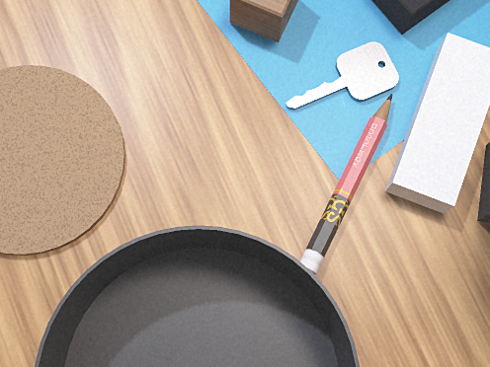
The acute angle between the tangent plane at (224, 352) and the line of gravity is 90 deg.
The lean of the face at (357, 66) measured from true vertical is 90 deg.
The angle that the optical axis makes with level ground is 74 deg.
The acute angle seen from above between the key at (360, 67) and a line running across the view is 24 deg.
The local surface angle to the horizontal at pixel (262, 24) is 90 deg.
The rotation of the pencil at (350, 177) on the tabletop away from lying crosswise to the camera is 64 deg.
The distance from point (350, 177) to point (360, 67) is 6cm.
